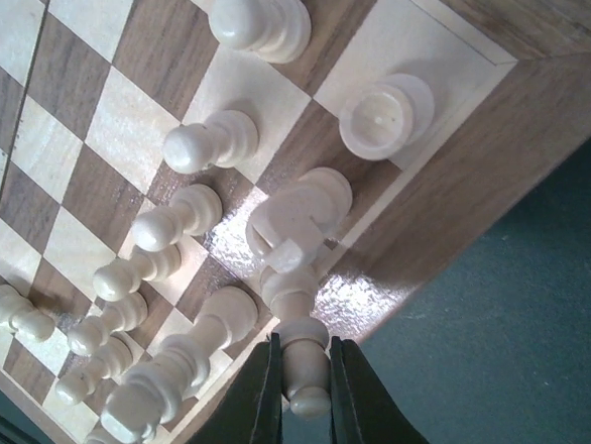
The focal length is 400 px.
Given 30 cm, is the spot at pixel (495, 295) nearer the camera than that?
Yes.

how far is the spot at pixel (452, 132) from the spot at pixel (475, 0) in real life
28 mm.

